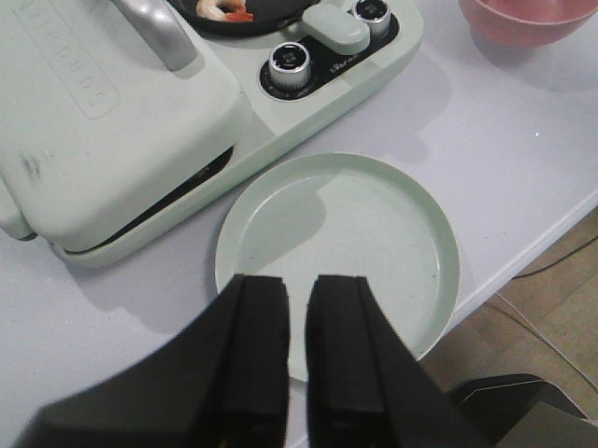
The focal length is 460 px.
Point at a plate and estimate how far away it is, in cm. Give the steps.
Position in the image: (341, 214)
Opposite edges: (216, 284), (455, 240)
Span in pixels = sqrt((455 - 216)^2 + (284 - 240)^2) = 243 px
Actual span: about 18.5 cm
Depth = focal length * actual span / span in pixels = 460 * 18.5 / 243 = 35.0 cm
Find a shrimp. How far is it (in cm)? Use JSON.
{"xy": [235, 16], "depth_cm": 39.1}
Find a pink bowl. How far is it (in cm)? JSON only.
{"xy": [511, 22], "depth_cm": 40.0}
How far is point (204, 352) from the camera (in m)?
0.078
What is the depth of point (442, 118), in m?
0.426
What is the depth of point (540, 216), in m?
0.380
